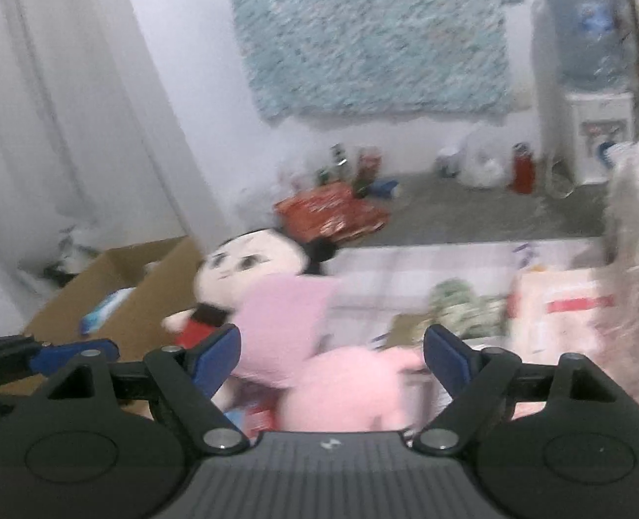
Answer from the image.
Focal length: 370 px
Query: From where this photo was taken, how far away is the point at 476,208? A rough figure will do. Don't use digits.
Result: One thousand three hundred four millimetres.
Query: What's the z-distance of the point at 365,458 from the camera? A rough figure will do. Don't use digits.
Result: Fifty-five millimetres.
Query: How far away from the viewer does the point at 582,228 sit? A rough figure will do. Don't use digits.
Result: Nine hundred eighty-three millimetres.
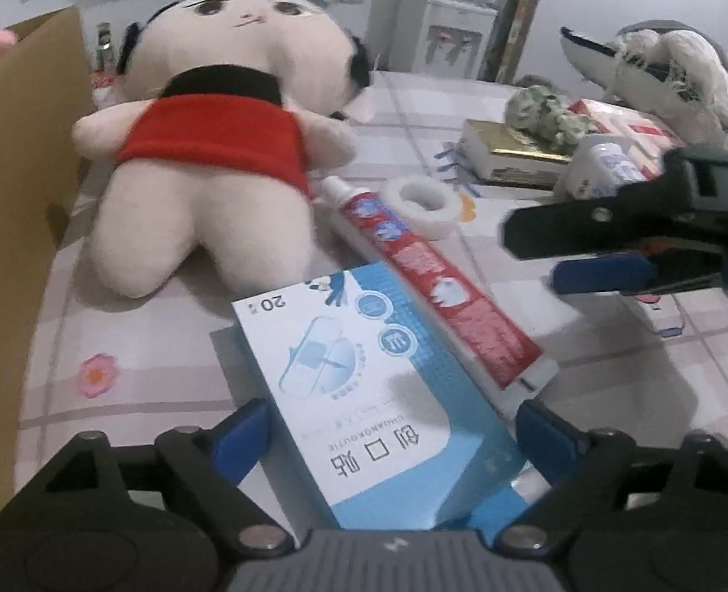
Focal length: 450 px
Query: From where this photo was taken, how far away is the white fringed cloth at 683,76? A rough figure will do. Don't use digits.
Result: Three hundred fourteen millimetres.
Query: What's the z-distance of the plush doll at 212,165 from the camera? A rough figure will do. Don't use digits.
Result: One hundred seventy-seven millimetres.
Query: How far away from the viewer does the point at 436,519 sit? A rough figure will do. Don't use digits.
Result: One hundred twenty-two millimetres.
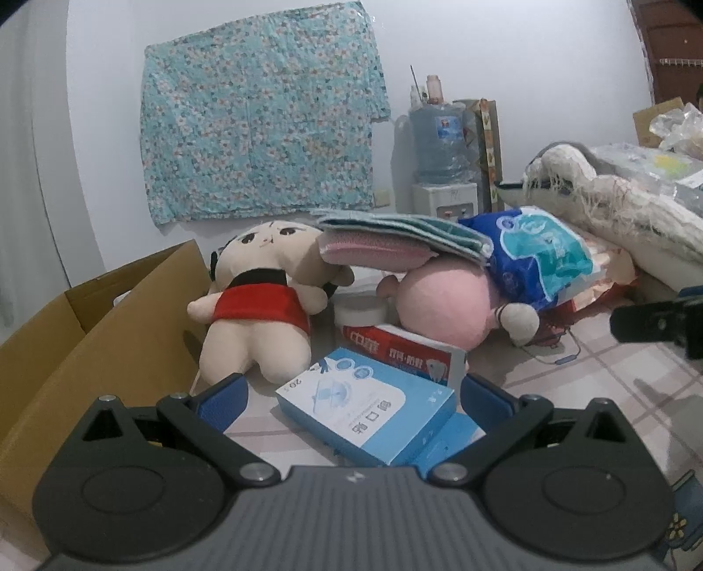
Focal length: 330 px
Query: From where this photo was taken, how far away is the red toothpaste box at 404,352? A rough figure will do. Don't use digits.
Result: Two hundred fifty-six millimetres.
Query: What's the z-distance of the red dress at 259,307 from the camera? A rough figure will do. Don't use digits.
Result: Two hundred eighty-three millimetres.
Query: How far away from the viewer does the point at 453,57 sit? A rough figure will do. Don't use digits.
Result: One thousand three hundred ninety-two millimetres.
